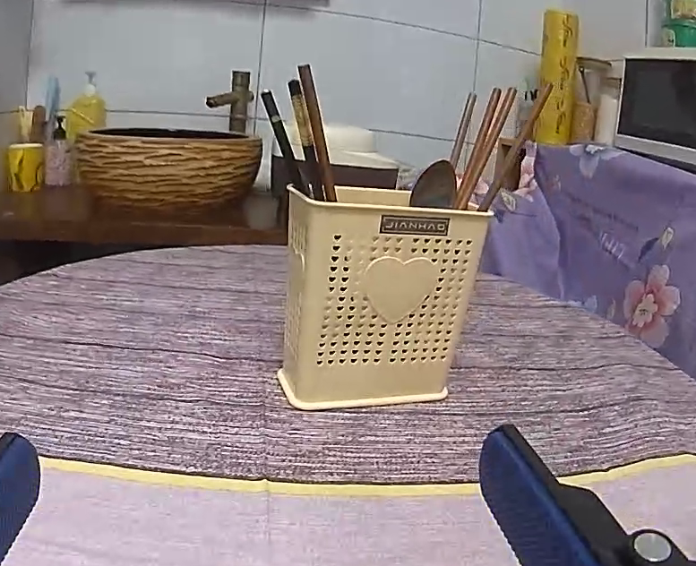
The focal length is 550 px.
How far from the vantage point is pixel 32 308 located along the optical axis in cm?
47.9

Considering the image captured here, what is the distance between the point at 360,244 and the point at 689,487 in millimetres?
307

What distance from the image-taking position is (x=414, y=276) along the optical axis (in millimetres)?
385

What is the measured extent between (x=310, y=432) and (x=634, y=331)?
0.754 metres

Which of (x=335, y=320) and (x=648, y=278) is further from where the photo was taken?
(x=648, y=278)

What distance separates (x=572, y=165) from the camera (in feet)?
3.877

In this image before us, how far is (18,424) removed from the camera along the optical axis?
1.012 ft

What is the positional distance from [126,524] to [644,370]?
1.668ft

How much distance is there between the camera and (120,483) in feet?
0.927

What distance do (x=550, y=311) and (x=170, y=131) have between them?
3.041 feet

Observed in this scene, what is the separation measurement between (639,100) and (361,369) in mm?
1055

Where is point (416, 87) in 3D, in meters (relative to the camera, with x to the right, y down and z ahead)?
(0.193, -0.517, 1.400)

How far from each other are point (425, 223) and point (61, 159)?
40.07 inches

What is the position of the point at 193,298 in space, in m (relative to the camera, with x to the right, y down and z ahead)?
(-0.164, 0.017, 0.570)

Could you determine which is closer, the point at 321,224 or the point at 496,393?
the point at 321,224

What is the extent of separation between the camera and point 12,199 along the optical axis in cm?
95.4

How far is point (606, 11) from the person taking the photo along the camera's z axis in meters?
1.250

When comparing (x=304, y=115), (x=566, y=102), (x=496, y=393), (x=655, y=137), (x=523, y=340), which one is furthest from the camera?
(x=566, y=102)

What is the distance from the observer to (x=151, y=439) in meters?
0.329

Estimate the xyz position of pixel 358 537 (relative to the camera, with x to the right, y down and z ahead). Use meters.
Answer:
(0.010, 0.137, 0.275)

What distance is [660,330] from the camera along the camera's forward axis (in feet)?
2.745

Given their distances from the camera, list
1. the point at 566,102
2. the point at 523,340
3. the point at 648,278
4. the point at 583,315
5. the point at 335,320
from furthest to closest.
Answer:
the point at 566,102 → the point at 648,278 → the point at 583,315 → the point at 523,340 → the point at 335,320
